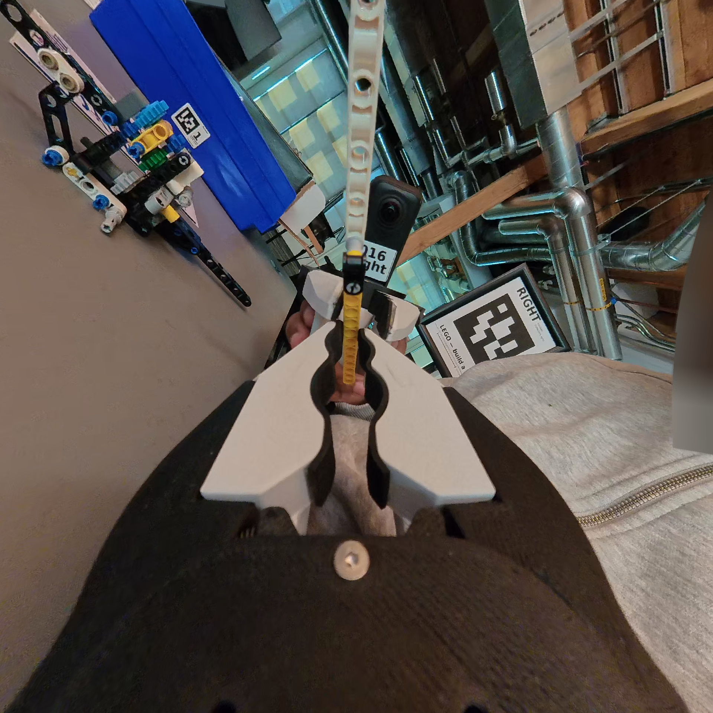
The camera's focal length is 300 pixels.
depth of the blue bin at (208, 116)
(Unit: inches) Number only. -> 15.4
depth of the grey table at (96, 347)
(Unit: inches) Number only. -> 4.8
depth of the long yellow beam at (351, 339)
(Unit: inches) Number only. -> 5.5
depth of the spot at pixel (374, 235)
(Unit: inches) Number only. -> 10.1
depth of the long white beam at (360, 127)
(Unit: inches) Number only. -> 3.2
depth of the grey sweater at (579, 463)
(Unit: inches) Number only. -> 8.8
